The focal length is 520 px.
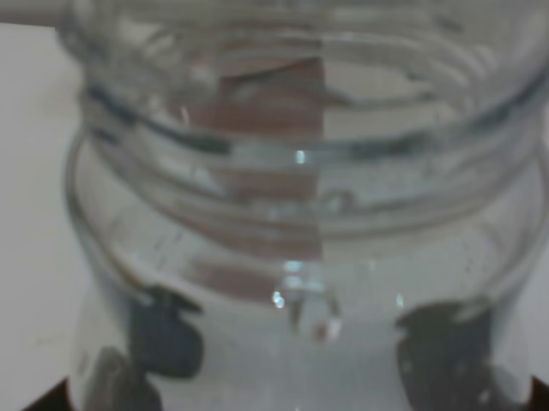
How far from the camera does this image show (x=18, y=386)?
0.623ft

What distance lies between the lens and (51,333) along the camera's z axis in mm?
202

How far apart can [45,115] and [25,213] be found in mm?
76

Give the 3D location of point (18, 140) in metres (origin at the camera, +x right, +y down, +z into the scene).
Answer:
(-0.140, -0.036, 0.286)

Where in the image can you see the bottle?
[292, 215]

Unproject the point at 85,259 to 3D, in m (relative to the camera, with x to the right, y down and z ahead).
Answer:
(-0.081, 0.022, 0.224)

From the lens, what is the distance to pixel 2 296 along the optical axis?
8.54 inches

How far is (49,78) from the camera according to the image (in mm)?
324

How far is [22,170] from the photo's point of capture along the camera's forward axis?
0.268m

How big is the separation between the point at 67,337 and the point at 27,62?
0.217 m

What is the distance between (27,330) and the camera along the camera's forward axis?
20.5 cm

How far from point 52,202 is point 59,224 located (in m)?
0.016

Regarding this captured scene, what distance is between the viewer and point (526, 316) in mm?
193

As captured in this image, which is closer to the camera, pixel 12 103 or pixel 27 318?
pixel 27 318

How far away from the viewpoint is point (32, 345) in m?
0.200

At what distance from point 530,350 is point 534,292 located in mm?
25

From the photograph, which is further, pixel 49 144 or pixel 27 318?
pixel 49 144
